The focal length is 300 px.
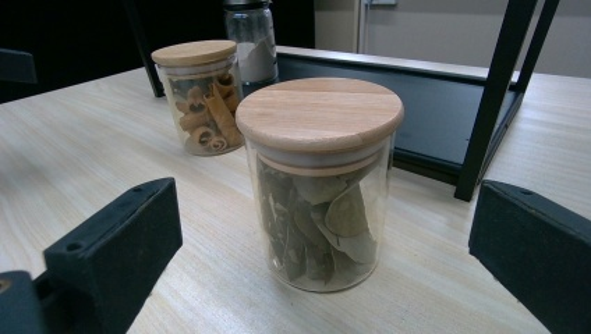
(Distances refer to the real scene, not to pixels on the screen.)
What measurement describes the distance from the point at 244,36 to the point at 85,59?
2.034ft

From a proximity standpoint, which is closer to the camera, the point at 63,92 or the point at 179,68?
the point at 179,68

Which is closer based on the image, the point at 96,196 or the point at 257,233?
the point at 257,233

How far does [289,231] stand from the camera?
0.13m

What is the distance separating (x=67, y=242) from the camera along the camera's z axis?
0.190 ft

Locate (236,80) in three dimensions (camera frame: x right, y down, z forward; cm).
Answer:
(-4.8, -7.2, 24.6)

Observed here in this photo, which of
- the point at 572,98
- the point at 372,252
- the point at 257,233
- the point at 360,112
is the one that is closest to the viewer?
the point at 360,112

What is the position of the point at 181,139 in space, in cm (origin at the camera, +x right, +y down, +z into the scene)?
(-9.9, -2.6, 26.6)

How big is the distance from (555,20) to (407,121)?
1365 mm

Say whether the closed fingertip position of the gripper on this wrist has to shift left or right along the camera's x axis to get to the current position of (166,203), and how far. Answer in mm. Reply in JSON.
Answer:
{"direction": "left", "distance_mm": 44}

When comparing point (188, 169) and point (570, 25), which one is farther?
point (570, 25)

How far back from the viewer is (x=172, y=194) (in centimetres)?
8.6

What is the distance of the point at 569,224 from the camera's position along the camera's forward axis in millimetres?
64

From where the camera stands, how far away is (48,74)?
2.296ft

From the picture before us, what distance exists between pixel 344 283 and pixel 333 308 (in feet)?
0.04

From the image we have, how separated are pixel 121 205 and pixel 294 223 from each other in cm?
6.8

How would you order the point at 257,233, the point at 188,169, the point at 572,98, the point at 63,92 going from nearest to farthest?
the point at 257,233, the point at 188,169, the point at 572,98, the point at 63,92

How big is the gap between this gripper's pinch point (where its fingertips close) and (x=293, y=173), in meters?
0.01

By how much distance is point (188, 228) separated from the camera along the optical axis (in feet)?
0.62

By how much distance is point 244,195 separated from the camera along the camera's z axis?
8.46 inches

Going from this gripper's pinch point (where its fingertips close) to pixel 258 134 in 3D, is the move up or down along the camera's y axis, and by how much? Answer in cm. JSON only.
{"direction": "up", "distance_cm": 2.1}

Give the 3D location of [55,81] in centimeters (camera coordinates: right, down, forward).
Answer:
(-56.9, -20.9, 71.3)

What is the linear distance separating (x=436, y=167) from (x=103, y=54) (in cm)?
87.6

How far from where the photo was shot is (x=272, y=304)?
5.55 inches

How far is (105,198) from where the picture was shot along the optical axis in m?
0.22

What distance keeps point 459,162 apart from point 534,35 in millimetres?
191

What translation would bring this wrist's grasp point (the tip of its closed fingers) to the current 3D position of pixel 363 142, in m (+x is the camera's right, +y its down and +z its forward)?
(0.014, -0.017, -0.010)
